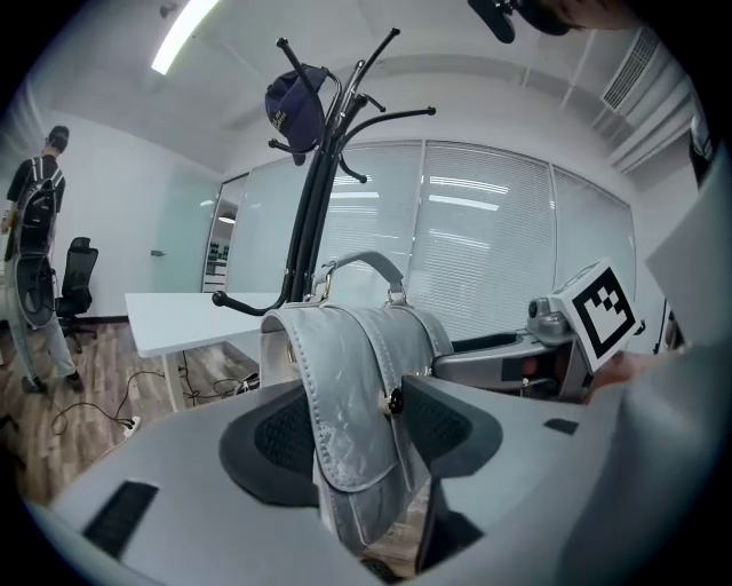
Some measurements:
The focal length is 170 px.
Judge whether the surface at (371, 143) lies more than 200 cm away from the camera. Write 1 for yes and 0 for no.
0

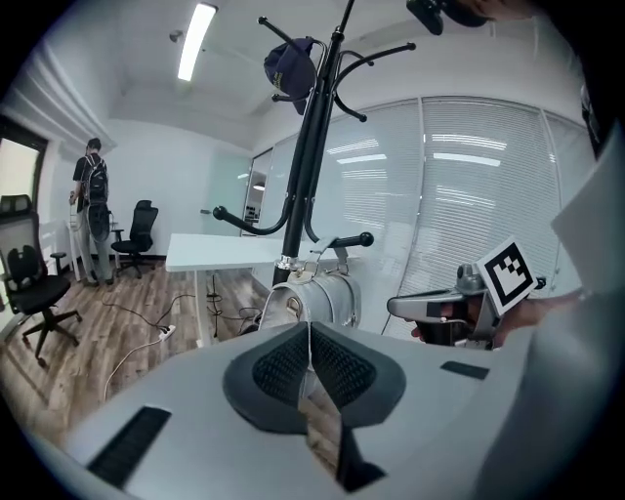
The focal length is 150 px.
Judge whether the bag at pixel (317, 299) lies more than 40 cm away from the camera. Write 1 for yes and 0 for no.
0

